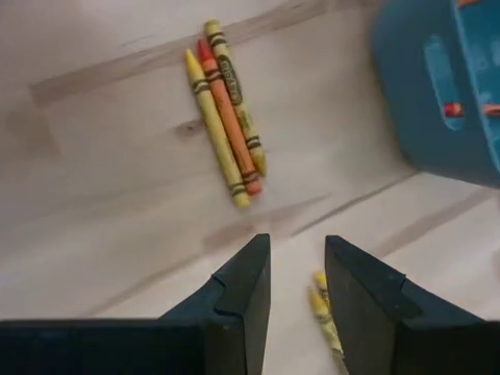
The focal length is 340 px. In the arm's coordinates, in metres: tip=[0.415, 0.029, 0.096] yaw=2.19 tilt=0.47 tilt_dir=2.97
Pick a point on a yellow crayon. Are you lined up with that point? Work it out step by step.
Yellow crayon: at (197, 77)
Going straight down, the gripper lands at: (230, 219)
Offset right in the image ≈ -0.021 m
Offset up in the image ≈ 0.080 m
Image right, in the arm's axes = (cos(yaw), sin(yaw)) = (cos(2.19), sin(2.19)) = (-0.580, 0.814)
Image up, in the arm's axes = (-sin(yaw), cos(yaw)) = (-0.814, -0.580)
Move = offset right · image right + offset up · image up = -0.021 · (-0.580, 0.814) + 0.080 · (-0.814, -0.580) = (-0.053, -0.063) m
Goal = tip + move = (0.415, 0.029) + (-0.053, -0.063) = (0.362, -0.034) m
Length of the move = √((-0.053)² + (-0.063)²) = 0.082 m
Lined up (within 0.02 m)? 0.082 ≥ 0.02, so no
